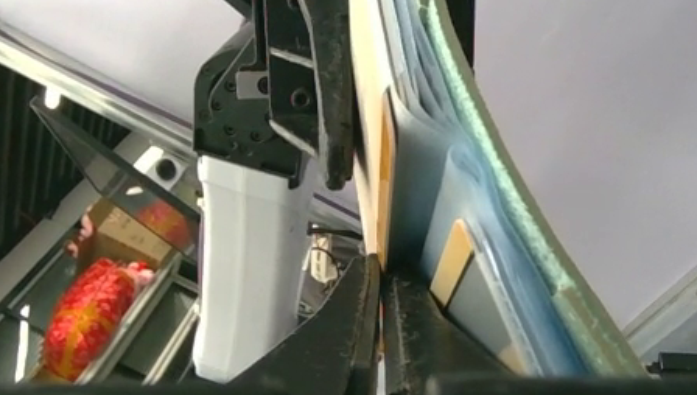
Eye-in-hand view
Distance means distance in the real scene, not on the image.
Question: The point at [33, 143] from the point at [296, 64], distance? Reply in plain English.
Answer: Straight-line distance, the point at [33, 143] to the point at [296, 64]: 428.2 cm.

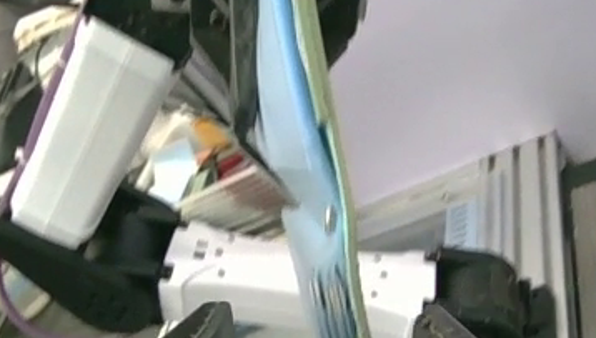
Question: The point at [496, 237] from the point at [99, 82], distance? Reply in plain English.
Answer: Straight-line distance, the point at [496, 237] to the point at [99, 82]: 46.5 cm.

